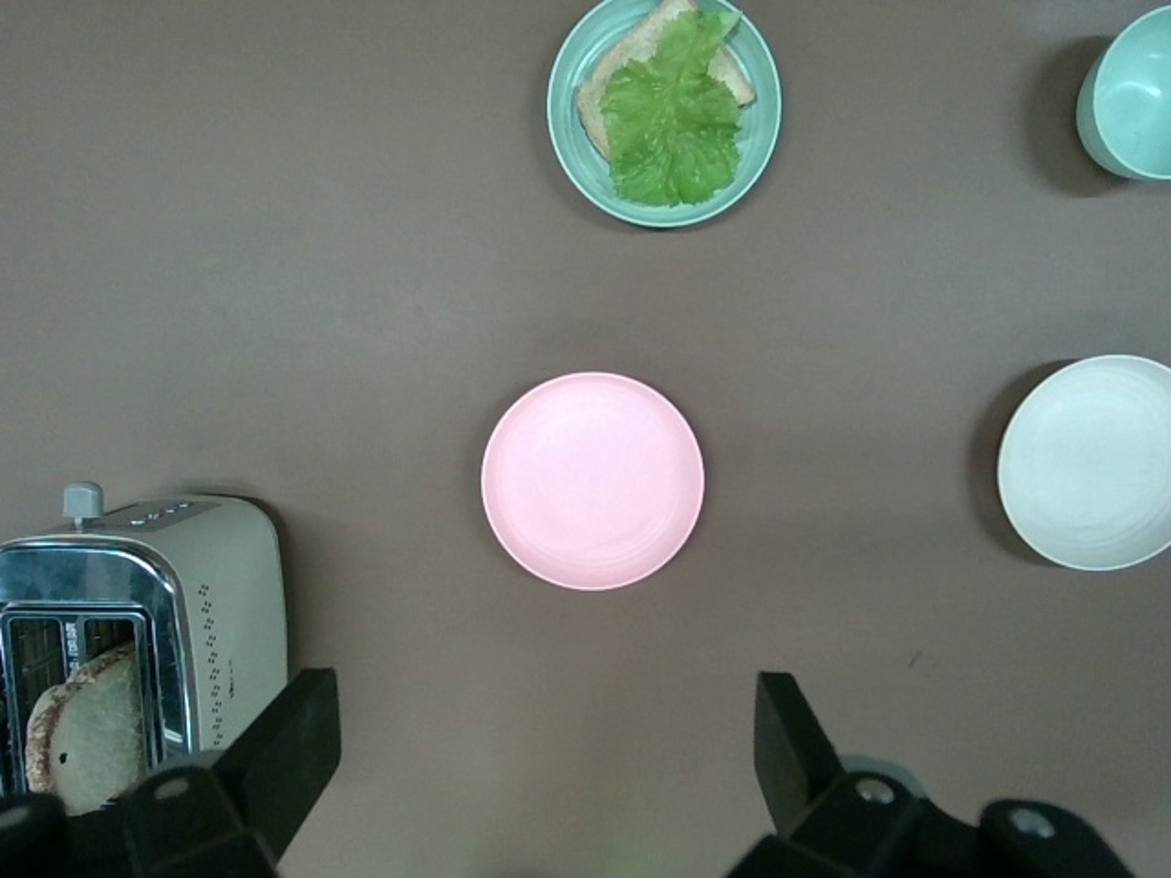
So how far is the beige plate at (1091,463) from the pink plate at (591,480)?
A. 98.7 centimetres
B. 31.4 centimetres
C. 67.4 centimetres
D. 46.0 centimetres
D
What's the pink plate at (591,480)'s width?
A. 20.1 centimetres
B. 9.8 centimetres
A
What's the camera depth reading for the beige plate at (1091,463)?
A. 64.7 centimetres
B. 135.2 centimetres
A
